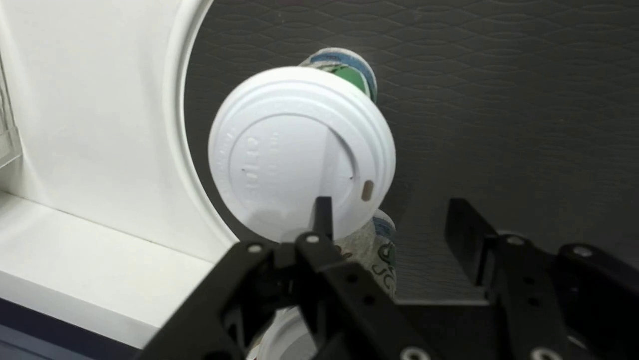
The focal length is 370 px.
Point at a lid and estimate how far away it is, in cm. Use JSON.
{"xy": [289, 160], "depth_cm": 16.2}
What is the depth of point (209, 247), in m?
0.47
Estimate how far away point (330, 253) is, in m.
0.12
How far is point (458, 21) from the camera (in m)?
0.23
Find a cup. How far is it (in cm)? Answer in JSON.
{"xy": [344, 67], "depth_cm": 22.2}
